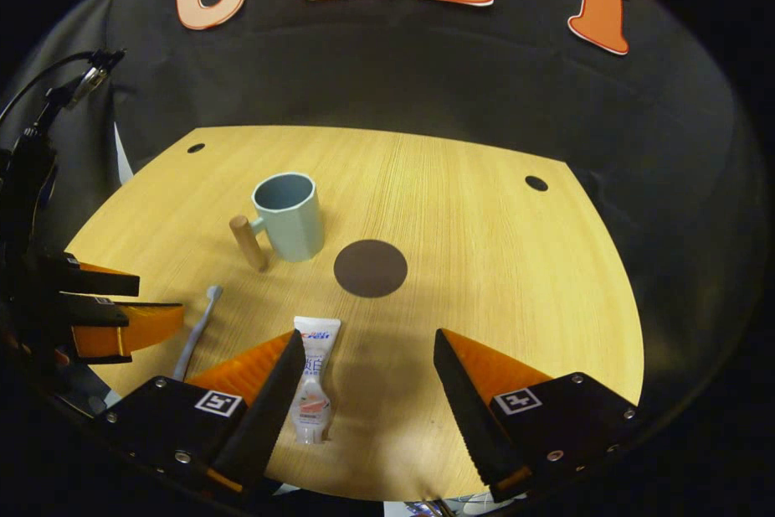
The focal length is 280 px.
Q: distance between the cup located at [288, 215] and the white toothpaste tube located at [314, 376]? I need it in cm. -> approx 17.1 centimeters
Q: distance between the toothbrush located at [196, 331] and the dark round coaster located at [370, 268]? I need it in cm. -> approx 21.7 centimeters
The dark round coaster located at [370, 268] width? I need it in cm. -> About 8.4 centimeters, judging by the image.
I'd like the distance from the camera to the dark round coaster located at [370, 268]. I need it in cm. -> 31.3 centimeters, roughly.
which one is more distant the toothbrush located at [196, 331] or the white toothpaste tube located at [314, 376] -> The toothbrush is farther.
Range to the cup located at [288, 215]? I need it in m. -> Estimated at 0.260 meters.
